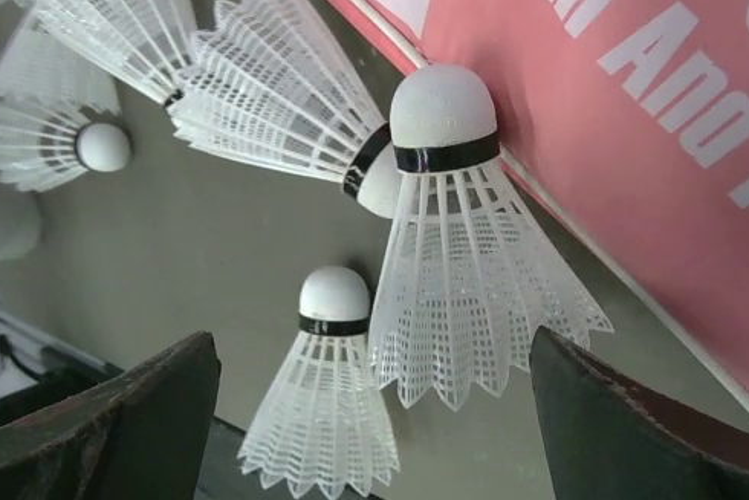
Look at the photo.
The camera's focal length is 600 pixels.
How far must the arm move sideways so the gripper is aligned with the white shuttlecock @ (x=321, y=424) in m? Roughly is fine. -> Left by 0.02 m.
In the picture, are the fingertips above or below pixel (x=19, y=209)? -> Below.
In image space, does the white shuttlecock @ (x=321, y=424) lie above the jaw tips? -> No.
